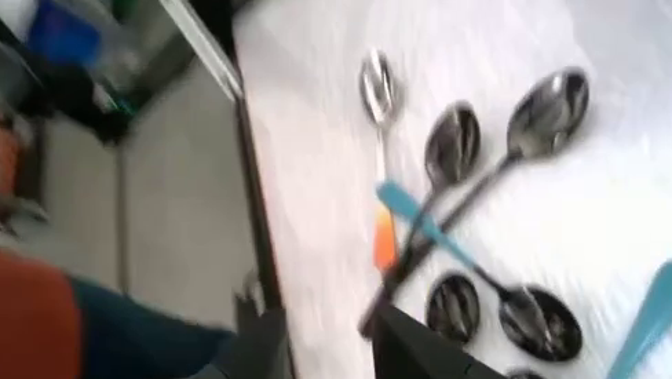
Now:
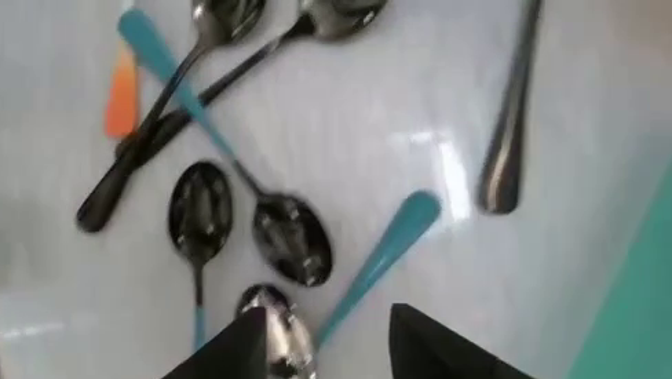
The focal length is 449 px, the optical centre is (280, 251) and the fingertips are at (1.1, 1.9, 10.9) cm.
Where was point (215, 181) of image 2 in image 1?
[461, 287]
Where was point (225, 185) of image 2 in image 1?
[470, 289]
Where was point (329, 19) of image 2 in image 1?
[533, 144]
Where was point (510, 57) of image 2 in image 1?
out of view
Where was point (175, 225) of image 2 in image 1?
[433, 327]
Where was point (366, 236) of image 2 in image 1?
[620, 311]
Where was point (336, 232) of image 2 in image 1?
[584, 312]
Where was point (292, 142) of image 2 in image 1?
[524, 244]
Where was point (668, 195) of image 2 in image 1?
out of view
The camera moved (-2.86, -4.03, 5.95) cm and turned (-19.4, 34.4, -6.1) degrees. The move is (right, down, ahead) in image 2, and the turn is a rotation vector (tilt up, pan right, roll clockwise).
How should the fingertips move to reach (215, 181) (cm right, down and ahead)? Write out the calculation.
Match in image 1: (461, 287)
Lens distortion: small
Without the rotation = (461, 287) rotated by (19.4, -34.4, 6.1) degrees = (184, 134)
Disparity in y = 134 − 181 = -47 px
Pixels from centre = 134 − 251 = -117 px
Depth = (focal length × move down − pixels from centre × move ahead) / disparity = (449 × (-4.03) − (-117) × 5.95) / (-47) = (-1809.47 − (-696.15)) / (-47) = -1113.32 / (-47) = 23.7 cm
Right of the camera = (x − centre x) × depth / focal length = (215 − 280) × 23.7 / 449 = -3.4 cm
Down from the camera = (y − centre y) × depth / focal length = (181 − 251) × 23.7 / 449 = -3.7 cm
Offset = (right, down, depth) − fingertips = (-3.4, -3.7, 23.7) − (1.1, 1.9, 10.9) = (-4.5, -5.6, 12.8) cm
Between the fingers? no
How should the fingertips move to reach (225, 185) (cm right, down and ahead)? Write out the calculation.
Match in image 1: (470, 289)
Lens distortion: small
Without the rotation = (470, 289) rotated by (19.4, -34.4, 6.1) degrees = (191, 137)
Disparity in y = 137 − 185 = -48 px
Pixels from centre = 137 − 251 = -114 px
Depth = (focal length × move down − pixels from centre × move ahead) / disparity = (449 × (-4.03) − (-114) × 5.95) / (-48) = (-1809.47 − (-678.3)) / (-48) = -1131.17 / (-48) = 23.6 cm
Right of the camera = (x − centre x) × depth / focal length = (225 − 280) × 23.6 / 449 = -2.9 cm
Down from the camera = (y − centre y) × depth / focal length = (185 − 251) × 23.6 / 449 = -3.5 cm
Offset = (right, down, depth) − fingertips = (-2.9, -3.5, 23.6) − (1.1, 1.9, 10.9) = (-4.0, -5.4, 12.7) cm
Between the fingers? no
